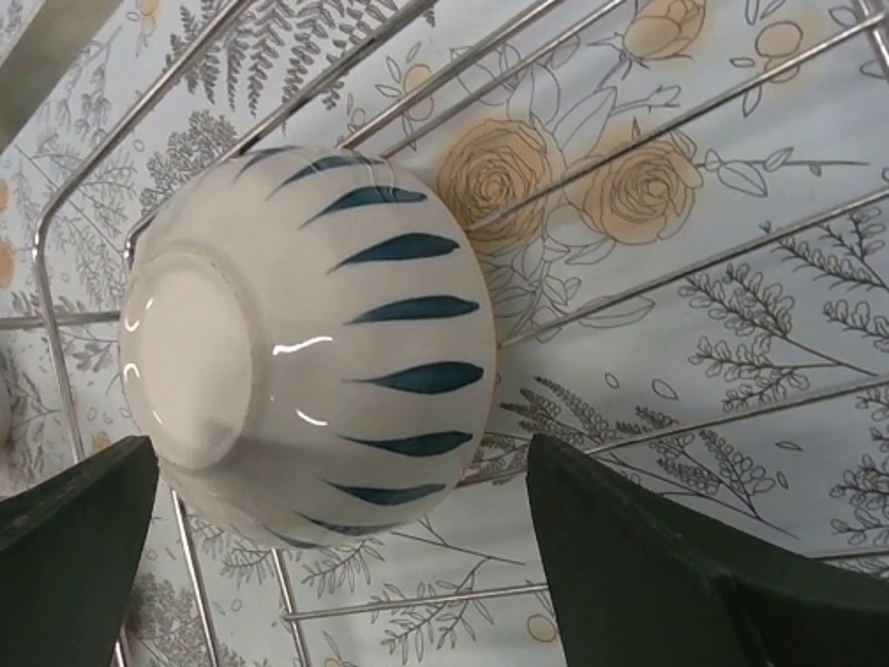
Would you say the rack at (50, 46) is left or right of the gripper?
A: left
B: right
A: left
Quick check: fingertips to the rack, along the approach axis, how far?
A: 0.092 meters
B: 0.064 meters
B: 0.064 meters
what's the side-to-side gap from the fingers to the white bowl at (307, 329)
0.007 meters to the left.
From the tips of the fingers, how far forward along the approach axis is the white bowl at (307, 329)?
0.019 meters.
